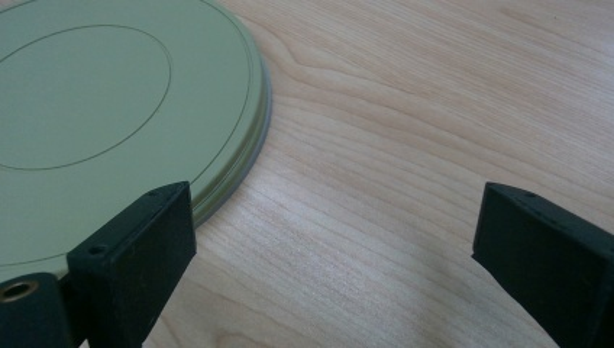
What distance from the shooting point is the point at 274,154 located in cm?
13.5

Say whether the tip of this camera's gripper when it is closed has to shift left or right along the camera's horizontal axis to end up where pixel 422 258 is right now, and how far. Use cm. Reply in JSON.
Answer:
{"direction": "right", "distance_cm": 3.3}

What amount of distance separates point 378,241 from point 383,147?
0.04 metres

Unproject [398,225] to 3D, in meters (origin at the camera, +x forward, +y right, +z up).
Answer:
(0.119, 0.035, -0.020)

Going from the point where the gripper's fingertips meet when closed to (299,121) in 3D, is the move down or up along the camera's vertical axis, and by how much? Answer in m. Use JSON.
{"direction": "up", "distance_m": 0.031}

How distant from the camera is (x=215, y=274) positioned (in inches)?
4.35

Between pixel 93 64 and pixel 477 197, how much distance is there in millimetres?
177

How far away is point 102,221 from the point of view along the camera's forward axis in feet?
0.35

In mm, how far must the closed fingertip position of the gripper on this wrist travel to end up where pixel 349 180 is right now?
19

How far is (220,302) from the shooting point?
106 mm

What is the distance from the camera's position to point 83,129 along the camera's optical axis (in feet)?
0.41

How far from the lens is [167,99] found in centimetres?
13.3

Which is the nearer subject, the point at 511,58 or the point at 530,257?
the point at 530,257

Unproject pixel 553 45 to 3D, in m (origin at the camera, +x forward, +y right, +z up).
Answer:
(0.170, 0.135, 0.070)

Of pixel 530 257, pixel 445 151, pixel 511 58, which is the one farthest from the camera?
pixel 511 58

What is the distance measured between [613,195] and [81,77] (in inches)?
9.05

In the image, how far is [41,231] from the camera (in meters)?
0.10

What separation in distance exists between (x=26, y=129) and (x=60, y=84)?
25mm

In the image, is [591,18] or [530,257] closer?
[530,257]

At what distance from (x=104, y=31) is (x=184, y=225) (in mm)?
131

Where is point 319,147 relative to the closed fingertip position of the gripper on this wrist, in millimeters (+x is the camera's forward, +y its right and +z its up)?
(25, -3, 18)

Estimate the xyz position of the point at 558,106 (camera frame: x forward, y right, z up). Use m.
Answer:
(0.149, 0.120, 0.032)

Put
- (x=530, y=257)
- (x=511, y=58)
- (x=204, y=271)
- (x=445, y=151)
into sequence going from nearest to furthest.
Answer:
(x=530, y=257) → (x=204, y=271) → (x=445, y=151) → (x=511, y=58)

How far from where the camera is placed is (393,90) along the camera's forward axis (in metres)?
0.15

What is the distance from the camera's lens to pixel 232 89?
0.446 ft

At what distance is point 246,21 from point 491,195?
15.9 cm

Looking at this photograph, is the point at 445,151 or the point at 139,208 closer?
the point at 139,208
